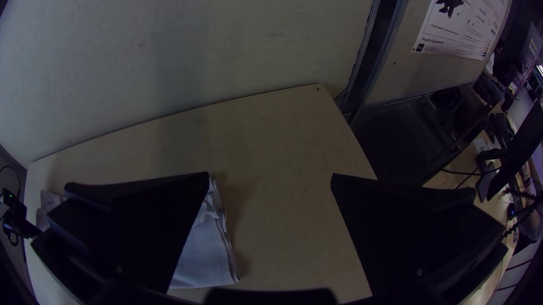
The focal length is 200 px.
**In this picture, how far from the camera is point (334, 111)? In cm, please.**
42

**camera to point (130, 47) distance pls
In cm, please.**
27

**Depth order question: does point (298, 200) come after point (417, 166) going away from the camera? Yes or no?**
no

